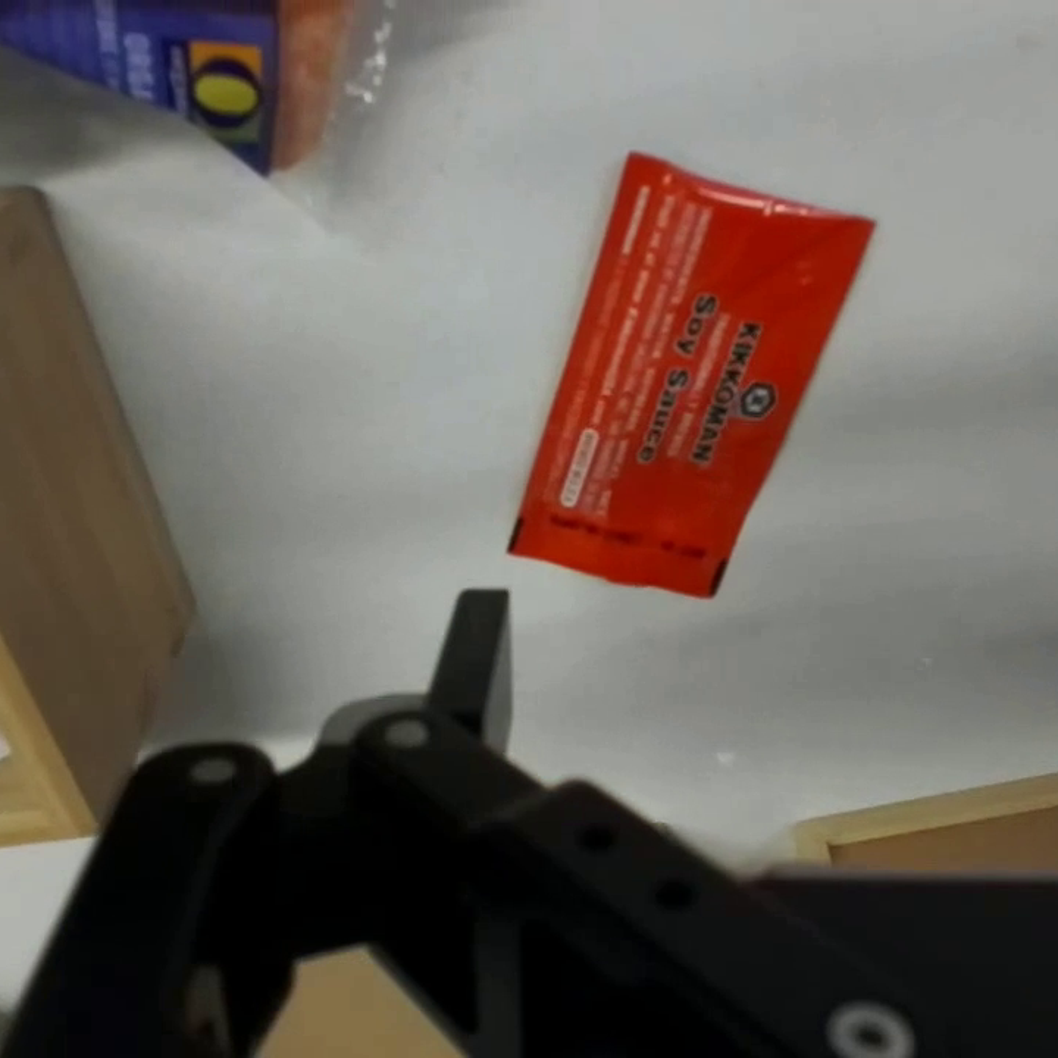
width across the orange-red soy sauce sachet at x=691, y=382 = 0.045 m
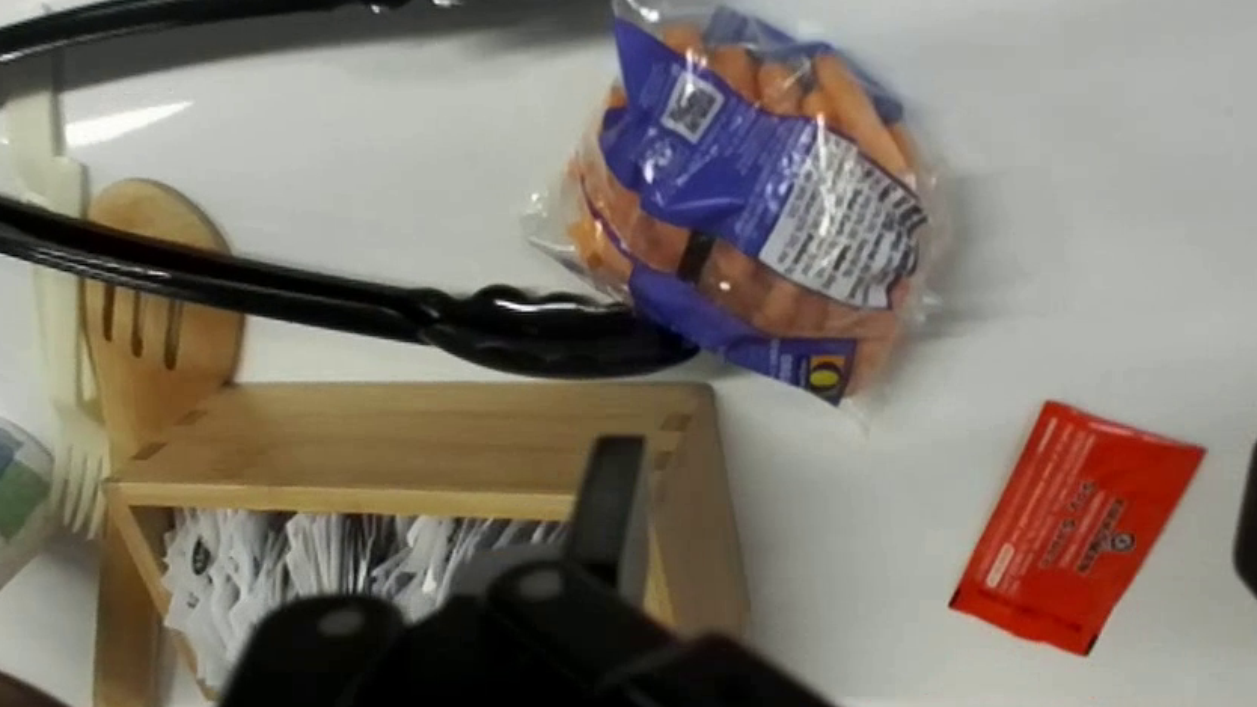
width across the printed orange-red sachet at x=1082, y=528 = 0.046 m
